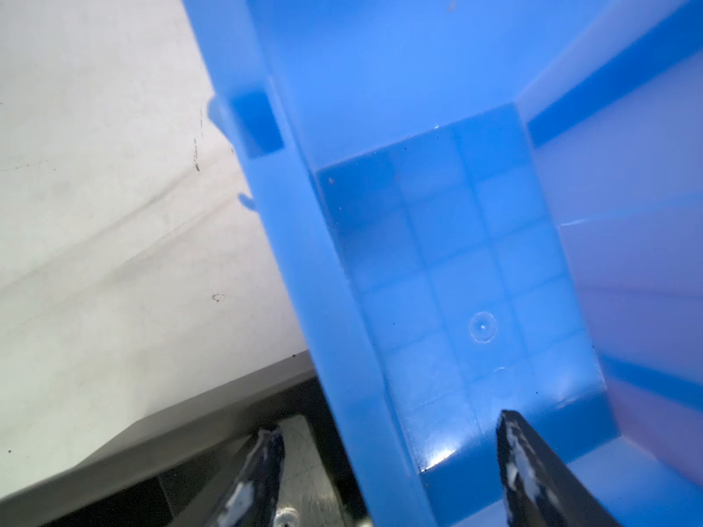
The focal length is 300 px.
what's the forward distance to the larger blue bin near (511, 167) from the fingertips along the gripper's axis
11.5 centimetres
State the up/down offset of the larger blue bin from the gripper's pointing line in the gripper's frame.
5.8 centimetres up
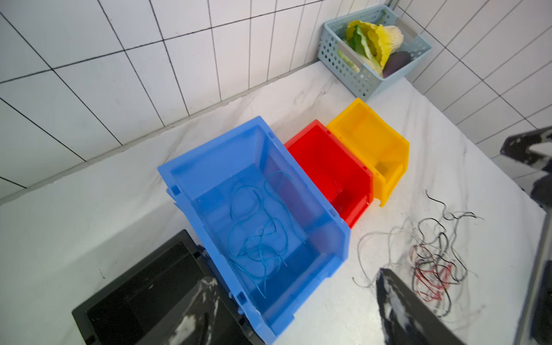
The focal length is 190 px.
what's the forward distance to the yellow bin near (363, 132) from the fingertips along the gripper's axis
35.7 centimetres
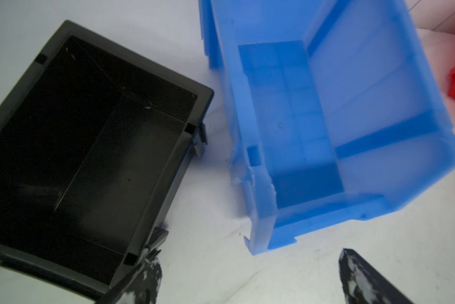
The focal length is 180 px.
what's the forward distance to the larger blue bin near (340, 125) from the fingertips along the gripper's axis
14.9 centimetres
